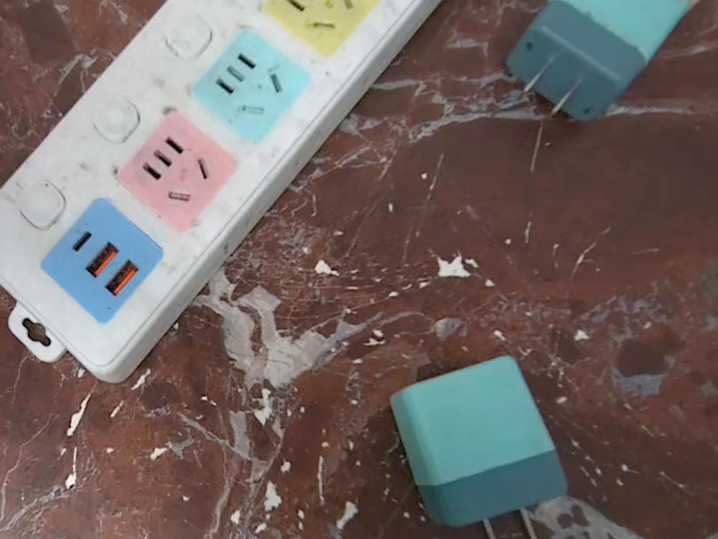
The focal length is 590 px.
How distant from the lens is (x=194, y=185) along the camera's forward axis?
21.7cm

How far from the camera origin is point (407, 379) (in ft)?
0.80

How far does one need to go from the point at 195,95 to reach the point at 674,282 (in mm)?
196

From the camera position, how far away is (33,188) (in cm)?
20.2

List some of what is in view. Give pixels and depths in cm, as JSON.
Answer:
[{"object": "white power strip", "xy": [268, 110], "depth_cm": 23.1}]

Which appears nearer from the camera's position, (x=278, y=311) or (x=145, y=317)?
(x=145, y=317)

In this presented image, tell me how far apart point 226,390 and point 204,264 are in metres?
0.05

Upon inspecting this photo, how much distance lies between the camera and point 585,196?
11.04 inches

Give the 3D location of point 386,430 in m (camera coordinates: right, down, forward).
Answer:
(0.009, 0.058, 0.237)

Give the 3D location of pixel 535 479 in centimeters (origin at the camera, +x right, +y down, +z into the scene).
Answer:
(5.4, 6.6, 21.7)

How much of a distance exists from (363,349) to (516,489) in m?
0.07

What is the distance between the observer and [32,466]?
202mm

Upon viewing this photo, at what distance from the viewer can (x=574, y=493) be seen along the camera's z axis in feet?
0.81

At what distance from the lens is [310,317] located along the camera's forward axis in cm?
24.3

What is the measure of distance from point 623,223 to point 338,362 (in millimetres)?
124

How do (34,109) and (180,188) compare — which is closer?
(180,188)

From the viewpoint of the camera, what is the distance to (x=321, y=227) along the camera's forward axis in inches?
10.03

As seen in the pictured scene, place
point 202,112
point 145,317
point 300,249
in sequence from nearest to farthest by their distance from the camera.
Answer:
point 145,317 < point 202,112 < point 300,249
